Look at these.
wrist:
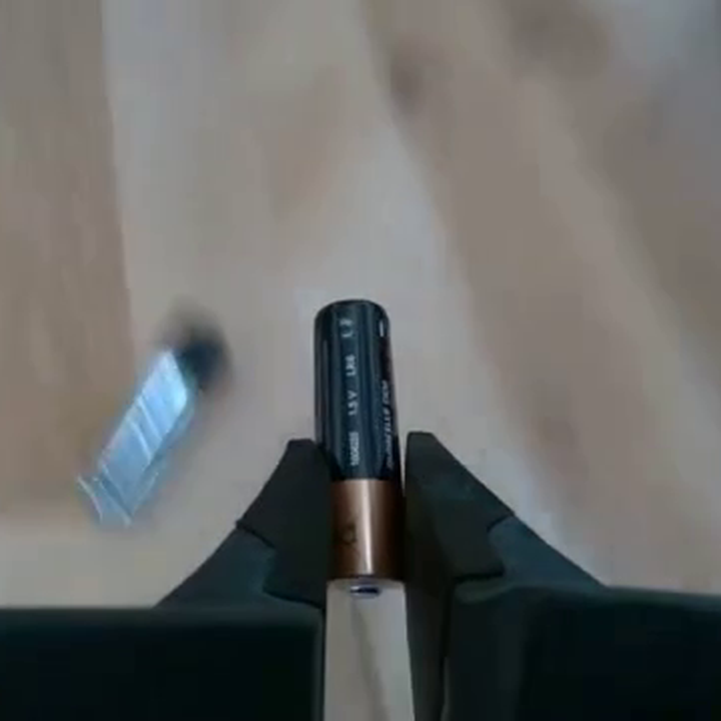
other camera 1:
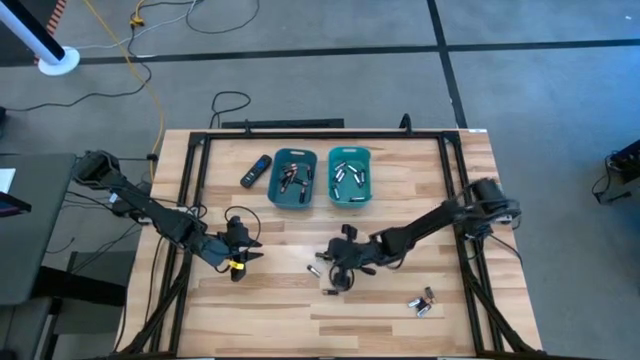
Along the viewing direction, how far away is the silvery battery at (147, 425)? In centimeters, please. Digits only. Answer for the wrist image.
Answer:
16
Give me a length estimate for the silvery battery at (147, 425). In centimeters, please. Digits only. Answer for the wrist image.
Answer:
6
